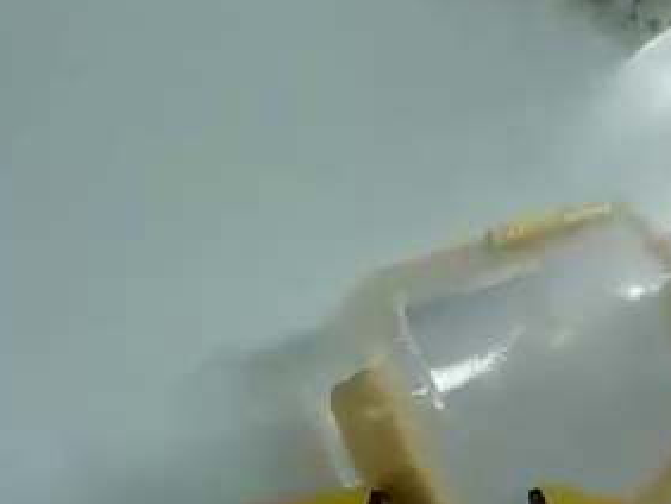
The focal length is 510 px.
Tell which is farther away: the white table at 65,146 or the yellow latch at 405,479.
Answer:
white table
I need to know which of the spot at 296,153 and the spot at 572,24 is farther from the camera.
Answer:
spot at 572,24
Is the spot at 308,205 farther from the camera than the spot at 448,488?
Answer:
yes
Measured from the camera, is the spot at 120,345 farther than the spot at 186,70?
Answer:
no
What's the depth to the spot at 317,17 (centimetres)? Number only.
Answer:
29.2
